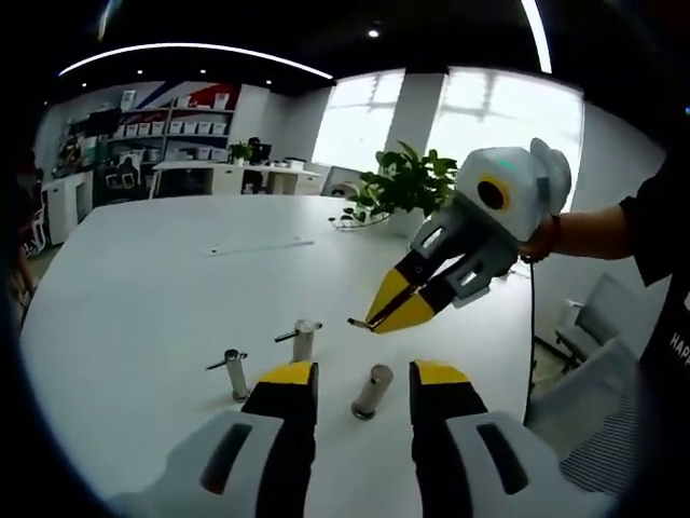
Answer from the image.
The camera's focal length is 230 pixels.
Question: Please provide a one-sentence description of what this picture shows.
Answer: A wide-angle view from a gripper shows small metal pins standing on a white table, while a person at the right holds a second gripper with yellow-tipped jaws that grasps a small metal piece.

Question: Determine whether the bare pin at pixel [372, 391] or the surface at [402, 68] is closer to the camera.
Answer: The bare pin at pixel [372, 391].

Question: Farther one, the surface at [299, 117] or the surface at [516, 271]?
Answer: The surface at [299, 117].

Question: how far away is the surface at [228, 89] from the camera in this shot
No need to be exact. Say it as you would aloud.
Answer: Three hundred twenty-three centimetres.

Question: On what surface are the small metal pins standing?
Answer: A white tabletop.

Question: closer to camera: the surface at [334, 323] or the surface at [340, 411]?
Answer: The surface at [340, 411].

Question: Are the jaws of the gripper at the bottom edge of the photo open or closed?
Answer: The jaws of that gripper are open.

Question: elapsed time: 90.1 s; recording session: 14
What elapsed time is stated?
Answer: The stated elapsed time is 90.1 s.

